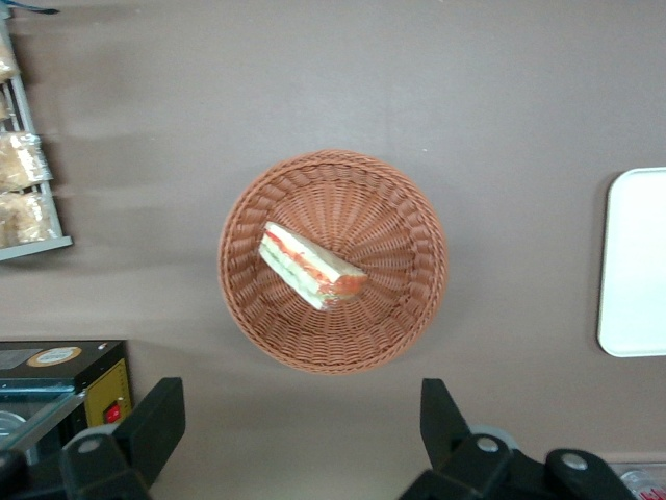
Looking at this photo, what's the depth of the surface at (33,477) in centimeters? Just the number.
9.9
I'd like the distance from the camera to the sandwich @ (310,265). Answer in centimeters. Just the number.
46.4
What depth would a depth sensor at the camera report for the surface at (388,204) in centimeters? Just the number.
53.8
